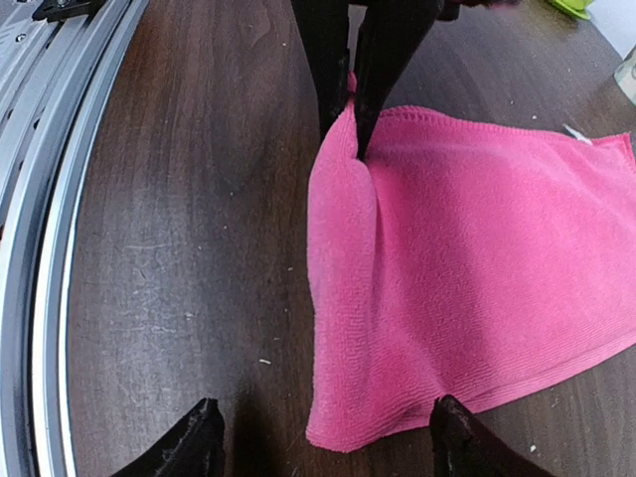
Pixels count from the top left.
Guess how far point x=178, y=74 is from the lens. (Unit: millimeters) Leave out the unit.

170

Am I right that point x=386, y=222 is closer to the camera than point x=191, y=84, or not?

yes

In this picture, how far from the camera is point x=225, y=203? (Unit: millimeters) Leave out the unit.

142

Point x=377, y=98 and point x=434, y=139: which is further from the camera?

point x=434, y=139

